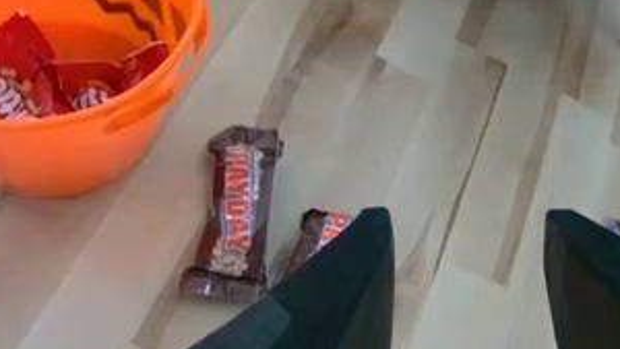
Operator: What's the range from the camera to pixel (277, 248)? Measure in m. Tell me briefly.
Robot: Roughly 0.377 m from the viewpoint.
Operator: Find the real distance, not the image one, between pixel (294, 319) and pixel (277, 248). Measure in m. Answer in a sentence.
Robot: It comes to 0.307 m.
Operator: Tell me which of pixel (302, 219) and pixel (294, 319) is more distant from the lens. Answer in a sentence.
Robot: Pixel (302, 219) is more distant.
